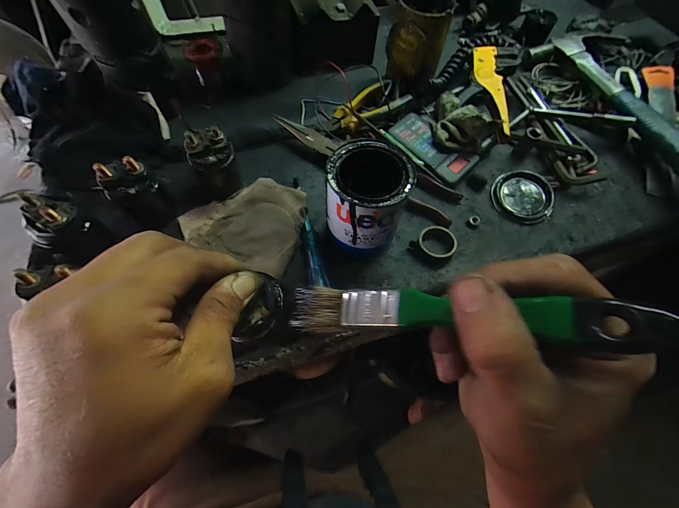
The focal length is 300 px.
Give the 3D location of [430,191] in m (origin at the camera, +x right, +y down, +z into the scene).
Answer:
(0.122, -0.084, 0.402)

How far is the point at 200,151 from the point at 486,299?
0.31m

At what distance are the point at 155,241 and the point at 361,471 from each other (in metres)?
0.51

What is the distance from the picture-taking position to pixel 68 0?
287 mm

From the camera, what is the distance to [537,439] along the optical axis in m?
0.12

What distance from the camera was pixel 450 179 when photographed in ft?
1.26

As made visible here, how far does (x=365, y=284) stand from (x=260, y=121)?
29.2 centimetres

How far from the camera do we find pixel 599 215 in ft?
1.28

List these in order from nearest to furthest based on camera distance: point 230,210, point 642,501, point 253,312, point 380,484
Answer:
point 253,312 < point 230,210 < point 380,484 < point 642,501

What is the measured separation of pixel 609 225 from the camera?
0.38 m

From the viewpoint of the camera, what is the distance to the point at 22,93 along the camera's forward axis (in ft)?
1.27

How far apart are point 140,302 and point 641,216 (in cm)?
53.6

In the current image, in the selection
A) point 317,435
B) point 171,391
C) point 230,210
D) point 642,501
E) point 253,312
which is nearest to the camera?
point 171,391

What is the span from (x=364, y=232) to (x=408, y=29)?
0.975 feet

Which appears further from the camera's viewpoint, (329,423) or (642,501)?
(642,501)

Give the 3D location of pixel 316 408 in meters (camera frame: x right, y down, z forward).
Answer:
(-0.070, 0.475, 0.918)

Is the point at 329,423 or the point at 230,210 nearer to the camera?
the point at 230,210

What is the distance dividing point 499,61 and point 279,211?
405mm

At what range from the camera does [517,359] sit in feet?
0.37

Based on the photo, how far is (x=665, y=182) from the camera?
410mm

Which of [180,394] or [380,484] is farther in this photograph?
[380,484]

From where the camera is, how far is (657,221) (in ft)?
1.24

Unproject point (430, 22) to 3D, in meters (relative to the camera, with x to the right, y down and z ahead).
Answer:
(0.114, -0.291, 0.376)
